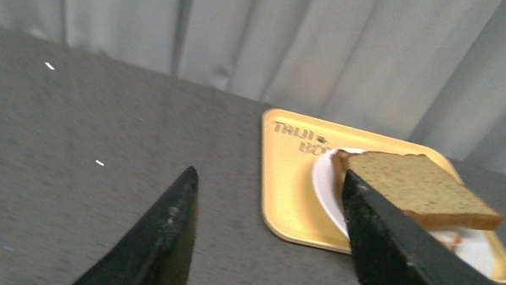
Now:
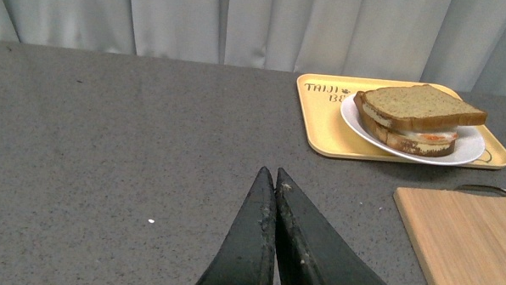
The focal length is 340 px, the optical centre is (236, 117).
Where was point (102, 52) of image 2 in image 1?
[20, 32]
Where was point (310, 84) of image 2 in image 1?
[279, 123]
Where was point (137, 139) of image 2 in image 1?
[17, 174]
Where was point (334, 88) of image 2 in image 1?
[309, 133]
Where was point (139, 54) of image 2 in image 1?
[70, 43]
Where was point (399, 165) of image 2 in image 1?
hidden
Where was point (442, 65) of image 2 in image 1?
[438, 124]
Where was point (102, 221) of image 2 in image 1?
out of view
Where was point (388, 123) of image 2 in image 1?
hidden
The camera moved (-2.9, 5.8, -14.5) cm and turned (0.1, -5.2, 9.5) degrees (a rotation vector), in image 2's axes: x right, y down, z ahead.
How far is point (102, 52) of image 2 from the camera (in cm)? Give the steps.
Match in image 1: (20, 32)
Lens distortion: small
Corrected for the turn = (20, 32) rotated by (-0.1, 5.2, -9.5) degrees = (51, 69)
Parallax in x = 51 − 102 = -51 px
Pixels from centre = 51 − 236 = -185 px
Depth = (focal length × move right − pixels from centre × move ahead) / parallax = (340 × (-2.9) − (-185) × (-14.5)) / (-51) = (-986 − 2682.5) / (-51) = -3668.5 / (-51) = 71.9 cm
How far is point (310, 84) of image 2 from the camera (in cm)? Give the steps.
Match in image 1: (279, 123)
Lens distortion: small
Corrected for the turn = (279, 123) rotated by (-0.1, 5.2, -9.5) degrees = (311, 114)
Parallax in y = 114 − 84 = 30 px
Pixels from centre = 114 − 117 = -3 px
Depth = (focal length × move down − pixels from centre × move ahead) / parallax = (340 × 5.8 − (-3) × (-14.5)) / 30 = (1972 − 43.5) / 30 = 1928.5 / 30 = 64.3 cm
